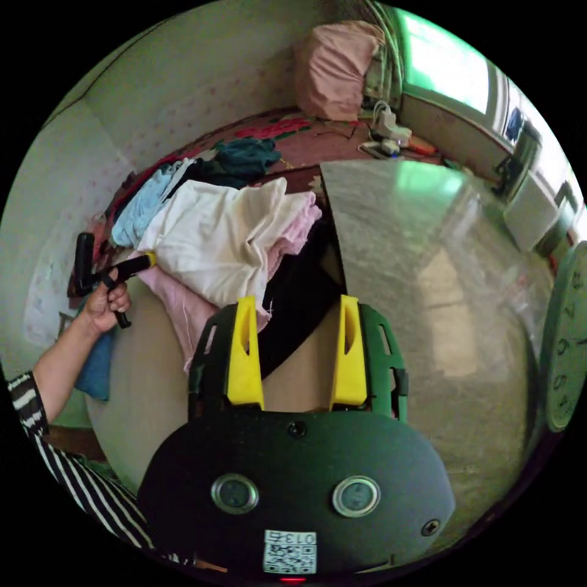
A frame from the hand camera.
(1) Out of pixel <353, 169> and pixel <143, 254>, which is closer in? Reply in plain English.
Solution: Going with pixel <143, 254>.
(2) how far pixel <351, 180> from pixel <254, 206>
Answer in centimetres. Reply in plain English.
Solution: 19.7 centimeters
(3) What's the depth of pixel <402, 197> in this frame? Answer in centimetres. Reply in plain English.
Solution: The depth is 24.1 centimeters.
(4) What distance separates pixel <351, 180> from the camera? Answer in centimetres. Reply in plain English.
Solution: It's about 27.6 centimeters away.
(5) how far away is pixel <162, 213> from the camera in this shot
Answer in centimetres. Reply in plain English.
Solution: 27.0 centimeters or so.
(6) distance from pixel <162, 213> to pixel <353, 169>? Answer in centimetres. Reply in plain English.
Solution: ~41.2 centimeters
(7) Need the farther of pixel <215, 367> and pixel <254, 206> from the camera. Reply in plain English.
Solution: The more distant is pixel <254, 206>.
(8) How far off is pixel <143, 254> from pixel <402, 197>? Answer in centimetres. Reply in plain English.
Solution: Looks like 48.9 centimeters.
